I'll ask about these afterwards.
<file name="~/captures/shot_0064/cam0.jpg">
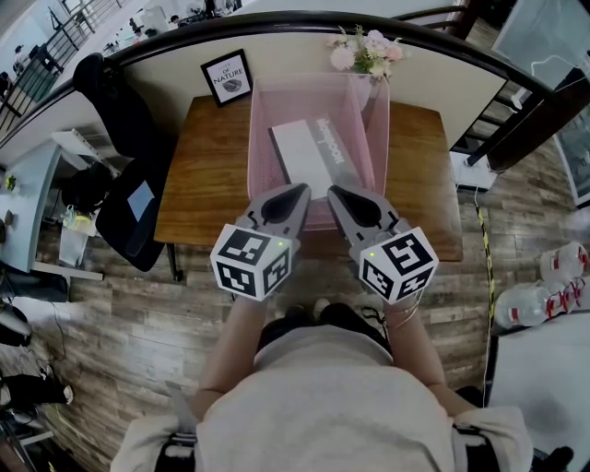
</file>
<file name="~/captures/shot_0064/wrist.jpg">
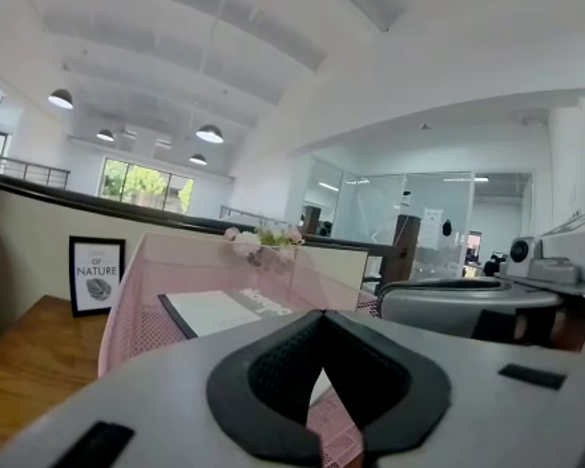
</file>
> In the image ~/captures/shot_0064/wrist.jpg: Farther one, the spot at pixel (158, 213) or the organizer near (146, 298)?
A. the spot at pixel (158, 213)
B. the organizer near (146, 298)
A. the spot at pixel (158, 213)
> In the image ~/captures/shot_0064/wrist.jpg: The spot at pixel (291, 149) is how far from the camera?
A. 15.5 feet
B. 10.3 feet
B. 10.3 feet
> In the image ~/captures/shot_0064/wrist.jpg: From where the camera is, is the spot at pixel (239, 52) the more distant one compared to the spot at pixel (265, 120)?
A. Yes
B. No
B. No
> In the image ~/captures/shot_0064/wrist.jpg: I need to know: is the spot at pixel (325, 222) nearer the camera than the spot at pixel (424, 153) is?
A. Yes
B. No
B. No
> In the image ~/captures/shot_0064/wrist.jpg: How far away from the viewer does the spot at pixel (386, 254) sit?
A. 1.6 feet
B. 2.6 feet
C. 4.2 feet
C. 4.2 feet
